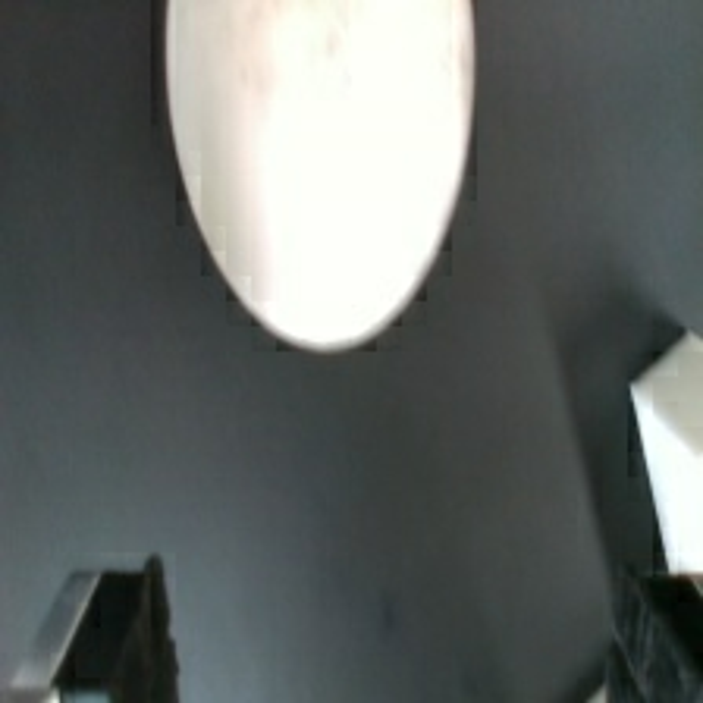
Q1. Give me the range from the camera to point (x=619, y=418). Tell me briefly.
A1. Depth: 0.156 metres.

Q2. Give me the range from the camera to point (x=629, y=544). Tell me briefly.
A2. Depth: 0.165 metres.

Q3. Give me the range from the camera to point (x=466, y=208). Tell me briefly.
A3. Depth: 0.141 metres.

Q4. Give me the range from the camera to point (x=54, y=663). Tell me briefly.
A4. Depth: 0.064 metres.

